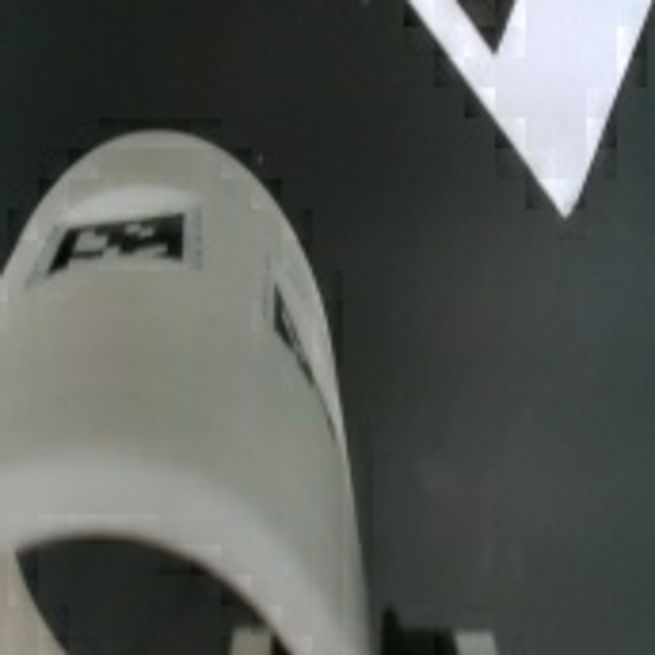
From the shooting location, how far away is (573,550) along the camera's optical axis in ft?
0.886

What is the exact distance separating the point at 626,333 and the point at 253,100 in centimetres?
17.2

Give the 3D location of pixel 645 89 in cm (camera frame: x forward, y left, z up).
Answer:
(26.1, -13.5, 5.7)

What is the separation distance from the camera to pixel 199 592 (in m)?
0.237

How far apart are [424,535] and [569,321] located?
8.1cm

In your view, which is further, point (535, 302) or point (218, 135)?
point (535, 302)

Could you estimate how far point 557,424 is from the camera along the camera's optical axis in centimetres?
26.4

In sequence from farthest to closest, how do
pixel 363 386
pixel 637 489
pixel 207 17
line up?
1. pixel 637 489
2. pixel 363 386
3. pixel 207 17

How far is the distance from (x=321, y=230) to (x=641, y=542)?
6.67 inches

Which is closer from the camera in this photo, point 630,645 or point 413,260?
point 413,260

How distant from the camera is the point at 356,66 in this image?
23.5 centimetres

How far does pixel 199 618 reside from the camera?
238mm

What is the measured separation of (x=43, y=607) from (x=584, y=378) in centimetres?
22.8

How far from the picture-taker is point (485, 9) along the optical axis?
244mm

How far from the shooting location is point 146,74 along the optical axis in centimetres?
22.0

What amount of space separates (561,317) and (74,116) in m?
0.200

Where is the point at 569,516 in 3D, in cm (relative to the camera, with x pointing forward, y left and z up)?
(26.8, -10.7, -4.7)

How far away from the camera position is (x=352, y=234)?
0.786 ft

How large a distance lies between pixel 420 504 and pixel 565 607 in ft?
0.248

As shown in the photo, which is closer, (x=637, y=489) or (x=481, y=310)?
(x=481, y=310)

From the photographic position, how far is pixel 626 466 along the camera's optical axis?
0.272m

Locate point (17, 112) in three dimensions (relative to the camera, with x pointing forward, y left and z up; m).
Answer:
(0.212, 0.109, 0.043)

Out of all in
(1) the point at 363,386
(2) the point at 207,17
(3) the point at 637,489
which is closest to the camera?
(2) the point at 207,17
